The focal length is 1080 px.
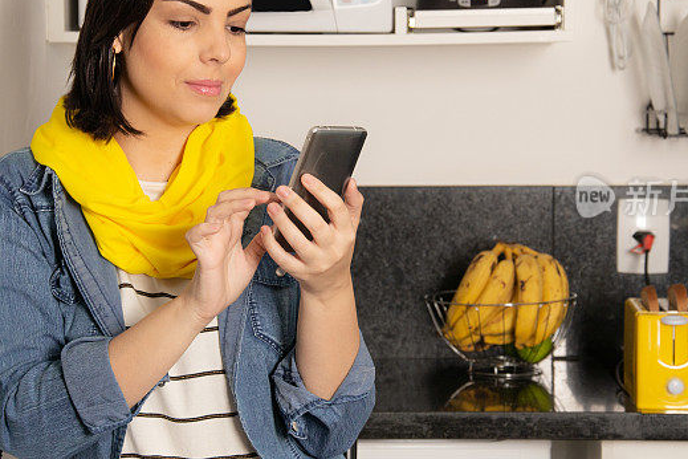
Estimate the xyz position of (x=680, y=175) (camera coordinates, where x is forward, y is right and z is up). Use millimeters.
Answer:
(2137, 667, 107)

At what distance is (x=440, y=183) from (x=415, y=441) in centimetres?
58

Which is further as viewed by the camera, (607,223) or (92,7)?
(607,223)

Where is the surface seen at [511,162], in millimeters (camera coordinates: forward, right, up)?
(2159, 335, 134)

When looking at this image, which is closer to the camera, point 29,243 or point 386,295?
point 29,243

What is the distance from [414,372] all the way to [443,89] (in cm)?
56

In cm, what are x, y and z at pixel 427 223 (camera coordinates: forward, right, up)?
(216, 17, 1)

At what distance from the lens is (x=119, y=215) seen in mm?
1273

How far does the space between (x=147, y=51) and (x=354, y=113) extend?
35.9 inches

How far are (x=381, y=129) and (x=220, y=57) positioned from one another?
909 millimetres

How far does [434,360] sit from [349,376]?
837 millimetres

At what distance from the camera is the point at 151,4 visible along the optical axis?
1260 millimetres

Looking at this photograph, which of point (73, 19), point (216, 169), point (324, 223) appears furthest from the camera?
point (73, 19)

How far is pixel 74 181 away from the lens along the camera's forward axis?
1273mm

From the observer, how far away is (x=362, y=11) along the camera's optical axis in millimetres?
1824

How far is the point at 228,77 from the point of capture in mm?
1304

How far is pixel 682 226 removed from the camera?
213 cm

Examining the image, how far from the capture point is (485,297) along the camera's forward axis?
1.94 m

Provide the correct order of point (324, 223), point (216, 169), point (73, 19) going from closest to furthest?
point (324, 223) < point (216, 169) < point (73, 19)

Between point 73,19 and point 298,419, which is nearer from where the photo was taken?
point 298,419

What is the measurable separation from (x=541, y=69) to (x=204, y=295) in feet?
3.92

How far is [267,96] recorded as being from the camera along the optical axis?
6.99 feet

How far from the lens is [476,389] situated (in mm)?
1893
